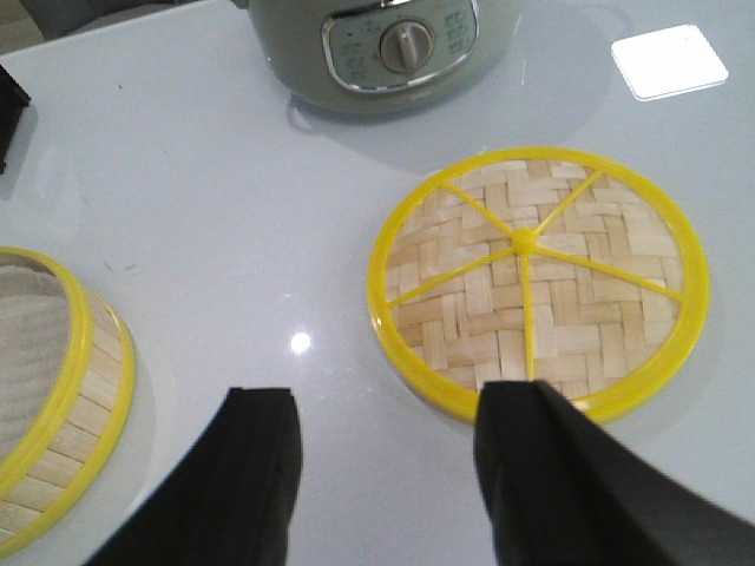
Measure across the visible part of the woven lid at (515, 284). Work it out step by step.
Actual size ≈ 21.5 cm
Endpoints: (368, 284), (707, 284)
Size in the image = 707 - 368 = 339 px
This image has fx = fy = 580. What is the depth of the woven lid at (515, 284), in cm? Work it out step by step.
Depth = focal length · actual size / size in the image = 580 · 21.5 / 339 = 36.8 cm
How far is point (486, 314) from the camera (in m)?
0.364
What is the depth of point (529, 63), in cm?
53.4
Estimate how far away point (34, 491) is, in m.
0.352
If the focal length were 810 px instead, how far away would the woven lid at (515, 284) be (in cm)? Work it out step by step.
Depth = focal length · actual size / size in the image = 810 · 21.5 / 339 = 51.4 cm
